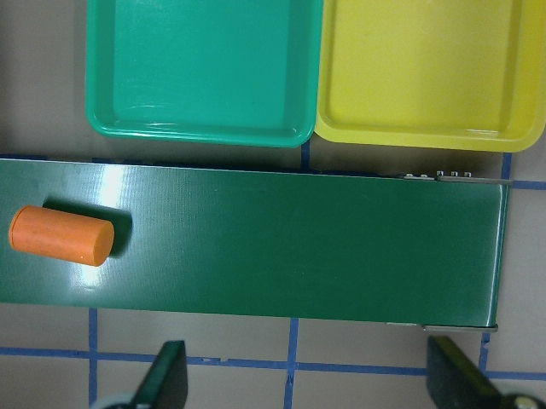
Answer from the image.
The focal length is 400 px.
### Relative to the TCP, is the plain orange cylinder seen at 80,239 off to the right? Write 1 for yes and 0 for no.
0

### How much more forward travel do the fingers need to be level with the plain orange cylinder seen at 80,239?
The plain orange cylinder seen at 80,239 is 8.6 in ahead.

